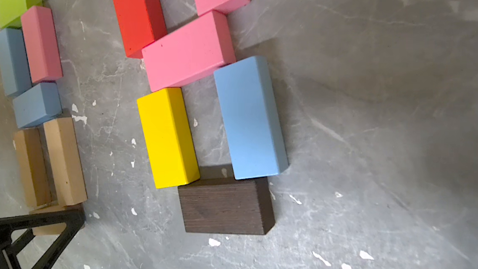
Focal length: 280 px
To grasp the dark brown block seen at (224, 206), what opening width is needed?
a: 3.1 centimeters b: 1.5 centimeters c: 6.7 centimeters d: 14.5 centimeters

a

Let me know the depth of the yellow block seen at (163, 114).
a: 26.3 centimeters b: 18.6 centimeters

b

